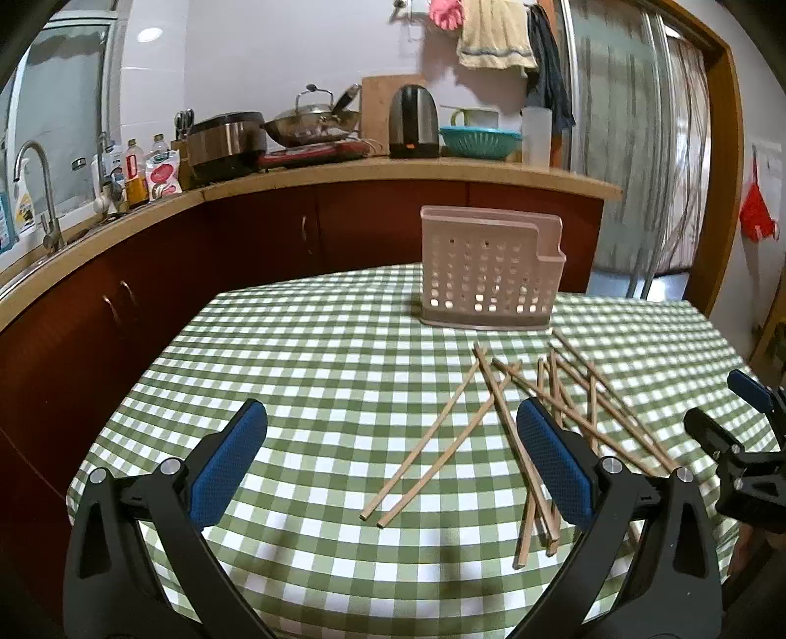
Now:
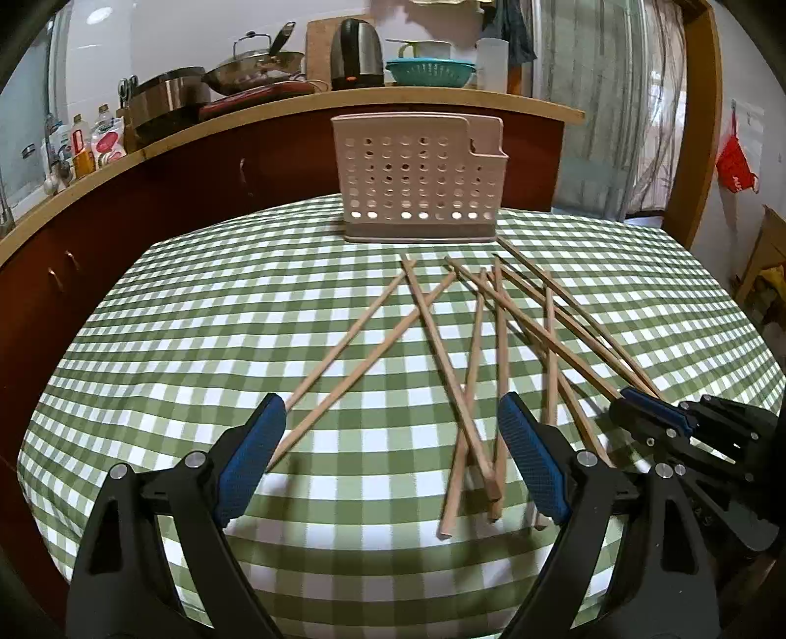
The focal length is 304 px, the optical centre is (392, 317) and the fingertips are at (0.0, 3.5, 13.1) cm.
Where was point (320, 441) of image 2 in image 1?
[426, 502]
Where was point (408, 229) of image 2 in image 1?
[478, 318]
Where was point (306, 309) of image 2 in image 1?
[399, 391]
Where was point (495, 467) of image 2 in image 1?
[553, 517]
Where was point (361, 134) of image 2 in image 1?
[446, 234]
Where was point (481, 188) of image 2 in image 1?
[542, 286]
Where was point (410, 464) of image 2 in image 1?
[494, 518]
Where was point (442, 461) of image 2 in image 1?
[516, 515]
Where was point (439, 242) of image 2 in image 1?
[503, 331]
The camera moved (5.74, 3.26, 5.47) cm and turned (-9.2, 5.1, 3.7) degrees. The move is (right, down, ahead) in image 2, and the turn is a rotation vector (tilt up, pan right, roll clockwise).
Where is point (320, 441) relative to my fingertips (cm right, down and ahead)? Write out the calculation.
In image 1: (426, 502)
Lens distortion: too large to triangulate
Estimated depth: about 16.5 cm
Right of the camera: about -4.3 cm
Down from the camera: about 7.3 cm
Offset = (right, down, depth) - fingertips = (-4.3, 7.3, 16.5) - (0.0, 3.5, 13.1) = (-4.3, 3.8, 3.4) cm
Is that point where the fingertips would close? no
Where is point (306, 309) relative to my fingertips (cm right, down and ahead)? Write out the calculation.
In image 1: (399, 391)
Lens distortion: small
Corrected for the turn = (399, 391) rotated by (9.2, -5.1, -3.7) degrees = (375, 341)
Disparity in x = 375 - 306 = 69 px
Pixels from centre = 375 - 392 = -17 px
Depth = (focal length * move right - pixels from centre * move ahead) / disparity = (304 * 5.74 - (-17) * 5.47) / 69 = (1744.96 - (-92.99)) / 69 = 1837.95 / 69 = 26.6 cm
Right of the camera: about -7.7 cm
Down from the camera: about -0.7 cm
Offset = (right, down, depth) - fingertips = (-7.7, -0.7, 26.6) - (0.0, 3.5, 13.1) = (-7.7, -4.2, 13.5) cm
Is that point where the fingertips would close? no
